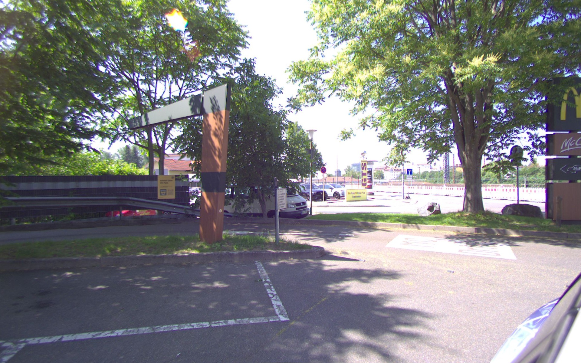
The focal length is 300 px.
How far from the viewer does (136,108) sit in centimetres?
1226

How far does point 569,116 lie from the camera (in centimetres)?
899

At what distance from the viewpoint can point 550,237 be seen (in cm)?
764

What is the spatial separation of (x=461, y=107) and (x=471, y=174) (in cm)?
221

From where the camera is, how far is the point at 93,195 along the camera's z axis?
33.3ft

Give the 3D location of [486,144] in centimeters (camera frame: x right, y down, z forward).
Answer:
(672, -109, 1010)

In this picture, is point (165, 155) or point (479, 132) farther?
point (165, 155)

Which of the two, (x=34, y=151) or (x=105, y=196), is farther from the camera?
(x=105, y=196)

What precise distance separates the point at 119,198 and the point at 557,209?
45.1 feet

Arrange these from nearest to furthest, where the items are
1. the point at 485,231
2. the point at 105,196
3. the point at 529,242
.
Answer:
the point at 529,242
the point at 485,231
the point at 105,196

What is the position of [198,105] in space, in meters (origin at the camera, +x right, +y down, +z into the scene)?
(-1.90, -1.50, 6.49)

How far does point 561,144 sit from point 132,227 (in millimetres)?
13076

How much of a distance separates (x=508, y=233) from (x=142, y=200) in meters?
11.2

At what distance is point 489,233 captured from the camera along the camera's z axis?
821 cm

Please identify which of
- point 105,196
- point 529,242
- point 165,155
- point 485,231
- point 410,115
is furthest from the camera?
point 165,155

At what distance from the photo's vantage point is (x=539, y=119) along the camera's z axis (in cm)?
937

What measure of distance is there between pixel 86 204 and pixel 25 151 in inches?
168

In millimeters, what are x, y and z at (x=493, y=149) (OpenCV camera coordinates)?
(7197, -947, 10470)

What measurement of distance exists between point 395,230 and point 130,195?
352 inches

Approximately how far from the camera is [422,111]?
459 inches

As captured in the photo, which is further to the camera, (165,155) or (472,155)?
(165,155)

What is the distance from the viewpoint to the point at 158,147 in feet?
41.3

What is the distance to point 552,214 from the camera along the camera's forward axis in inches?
360
